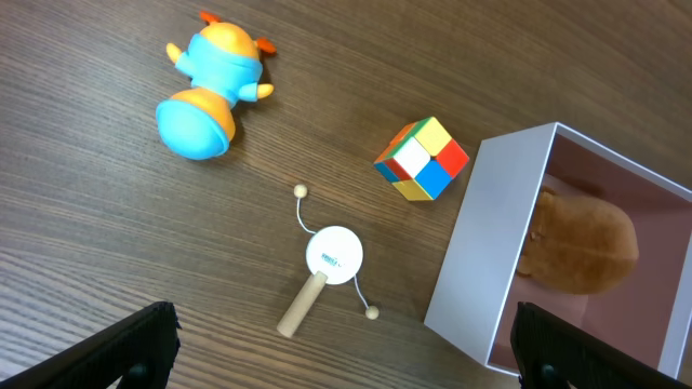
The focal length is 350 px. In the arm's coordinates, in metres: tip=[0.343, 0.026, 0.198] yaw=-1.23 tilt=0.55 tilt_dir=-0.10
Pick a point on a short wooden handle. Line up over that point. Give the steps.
Short wooden handle: at (308, 293)
Where the gripper would land: (282, 241)
Gap right in the image: about 0.021 m
Gap up in the image: about -0.042 m
Image right, in the arm's axes = (cos(yaw), sin(yaw)) = (cos(-1.23), sin(-1.23)) = (0.334, -0.942)
Image up, in the arm's axes = (-sin(yaw), cos(yaw)) = (0.942, 0.334)
Move = gap right * image right + gap up * image up = 0.021 * (0.334, -0.942) + (-0.042) * (0.942, 0.334) = (-0.033, -0.034) m
Target = tip + move = (0.343, 0.026) + (-0.033, -0.034) = (0.310, -0.008) m
Length of the move = sqrt((-0.033)^2 + (-0.034)^2) = 0.047 m
Lined up before the move (within 0.02 m)? 0.047 >= 0.02, so no
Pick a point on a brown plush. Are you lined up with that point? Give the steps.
Brown plush: at (580, 253)
Where the gripper would land: (282, 241)
Gap right in the image: about 0.244 m
Gap up in the image: about -0.008 m
Image right, in the arm's axes = (cos(yaw), sin(yaw)) = (cos(-1.23), sin(-1.23)) = (0.334, -0.942)
Image up, in the arm's axes = (-sin(yaw), cos(yaw)) = (0.942, 0.334)
Move = gap right * image right + gap up * image up = 0.244 * (0.334, -0.942) + (-0.008) * (0.942, 0.334) = (0.074, -0.233) m
Target = tip + move = (0.343, 0.026) + (0.074, -0.233) = (0.417, -0.207) m
Length of the move = sqrt(0.074^2 + (-0.233)^2) = 0.244 m
Lined up (within 0.02 m)? 0.244 >= 0.02, so no
